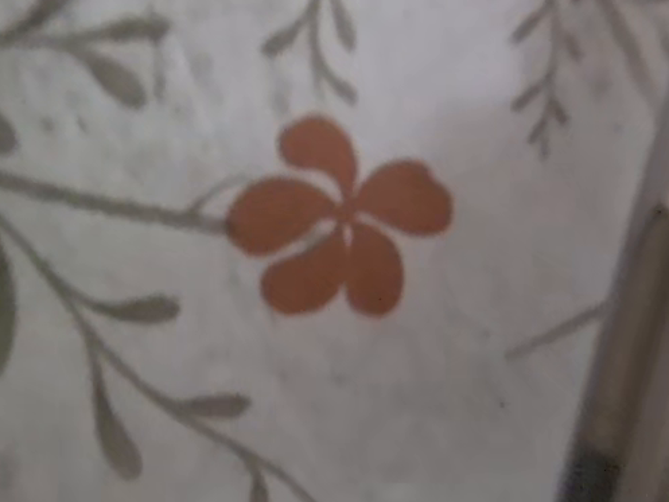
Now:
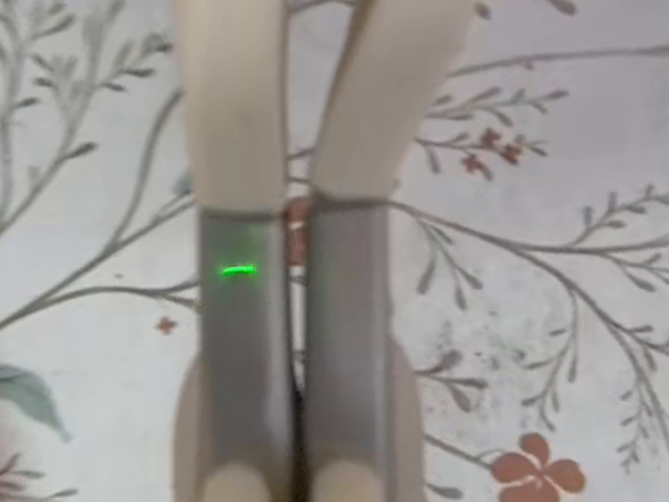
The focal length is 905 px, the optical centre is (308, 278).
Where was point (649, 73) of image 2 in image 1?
out of view
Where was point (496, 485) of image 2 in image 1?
[249, 263]
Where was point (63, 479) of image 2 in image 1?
out of view
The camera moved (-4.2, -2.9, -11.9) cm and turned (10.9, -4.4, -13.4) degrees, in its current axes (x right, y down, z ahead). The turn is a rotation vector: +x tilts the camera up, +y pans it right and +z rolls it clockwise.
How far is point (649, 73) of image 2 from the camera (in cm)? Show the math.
Same point in image 1: out of view, so can't triangulate
Estimated depth ≈ 19.5 cm
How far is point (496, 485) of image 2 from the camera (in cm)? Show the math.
Same point in image 1: (249, 263)
Lens distortion: small, but non-square pixels can throw off triangulation
Estimated depth ≈ 20.2 cm
